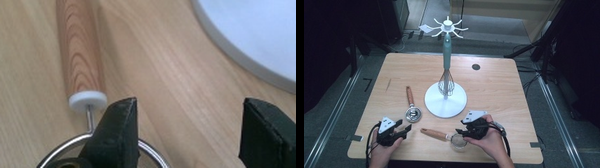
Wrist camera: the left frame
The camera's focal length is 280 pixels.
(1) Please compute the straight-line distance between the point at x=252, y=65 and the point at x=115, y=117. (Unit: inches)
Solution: About 4.4in, straight-line.
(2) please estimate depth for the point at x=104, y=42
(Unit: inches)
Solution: I'd estimate 7.8in.
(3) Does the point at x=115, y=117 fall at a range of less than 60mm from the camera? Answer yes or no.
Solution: no
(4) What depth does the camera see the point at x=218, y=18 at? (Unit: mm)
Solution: The point at x=218, y=18 sits about 186mm away.
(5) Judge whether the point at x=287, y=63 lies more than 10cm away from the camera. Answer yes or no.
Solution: yes
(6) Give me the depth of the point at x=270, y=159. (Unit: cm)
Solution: Approximately 7.7cm.
